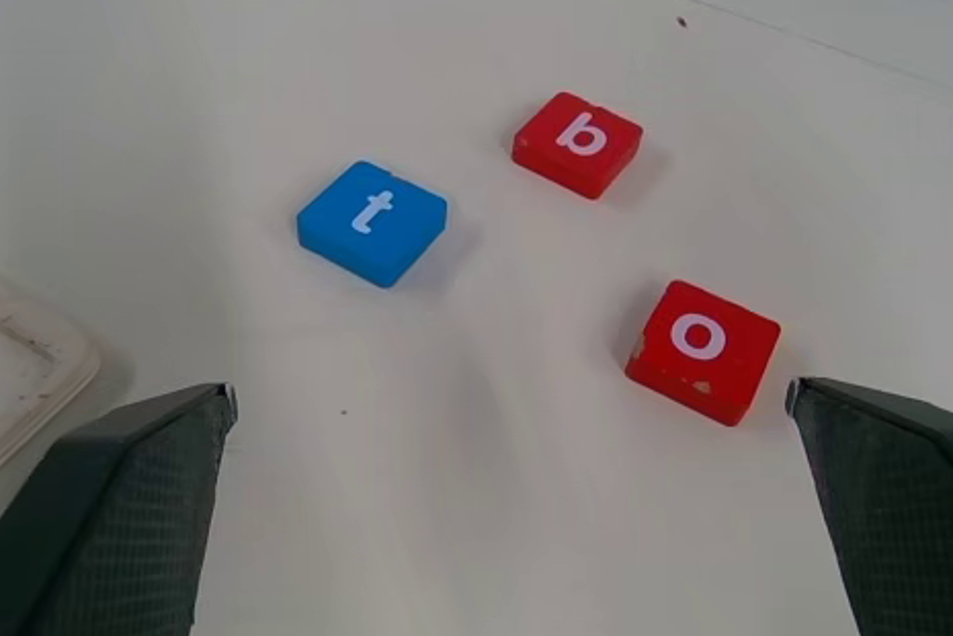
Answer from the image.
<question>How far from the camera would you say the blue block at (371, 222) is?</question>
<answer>Close to 226 mm.</answer>
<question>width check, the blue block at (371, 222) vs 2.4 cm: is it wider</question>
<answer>yes</answer>
